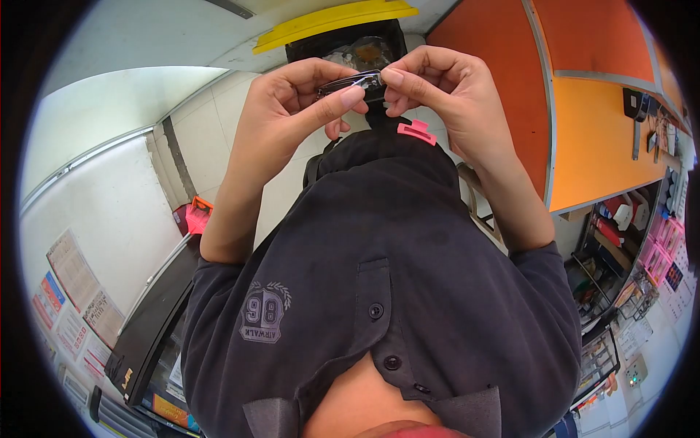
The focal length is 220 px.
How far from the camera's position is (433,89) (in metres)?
0.126

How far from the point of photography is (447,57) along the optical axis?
0.392ft

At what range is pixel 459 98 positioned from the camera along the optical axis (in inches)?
5.00

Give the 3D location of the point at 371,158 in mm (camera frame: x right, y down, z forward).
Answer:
(12, -93, 325)

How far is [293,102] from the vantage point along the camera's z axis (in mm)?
149

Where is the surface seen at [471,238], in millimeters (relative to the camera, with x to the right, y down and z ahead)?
(96, 16, 184)

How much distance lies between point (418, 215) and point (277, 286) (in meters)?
0.142

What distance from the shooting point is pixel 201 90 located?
960 millimetres

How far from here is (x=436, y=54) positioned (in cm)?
12.0

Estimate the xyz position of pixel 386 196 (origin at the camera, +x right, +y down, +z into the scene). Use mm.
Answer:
(24, -25, 234)

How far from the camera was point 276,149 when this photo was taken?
133 mm

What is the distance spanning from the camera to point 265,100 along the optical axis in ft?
0.400

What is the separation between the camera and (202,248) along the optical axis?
0.797 ft
